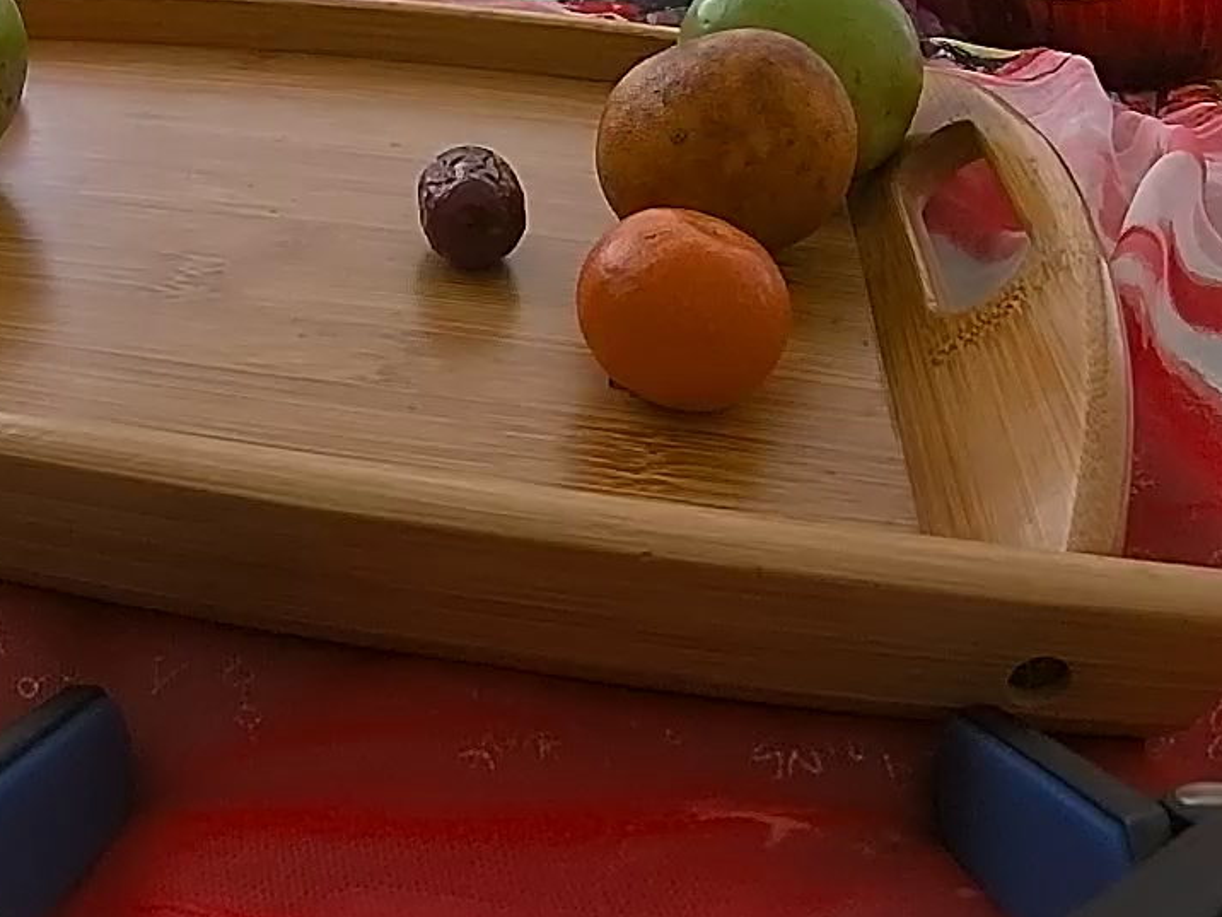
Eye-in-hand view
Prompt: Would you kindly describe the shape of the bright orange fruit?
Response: The bright orange fruit is round and slightly flattened.

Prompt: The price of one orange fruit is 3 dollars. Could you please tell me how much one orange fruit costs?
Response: One orange fruit costs 3 dollars.

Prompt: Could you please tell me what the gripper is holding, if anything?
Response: The gripper is not holding anything.

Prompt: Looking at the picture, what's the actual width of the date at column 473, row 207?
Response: 0.8 in

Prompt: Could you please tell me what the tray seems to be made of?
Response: The tray seems to be made of wood, possibly bamboo.

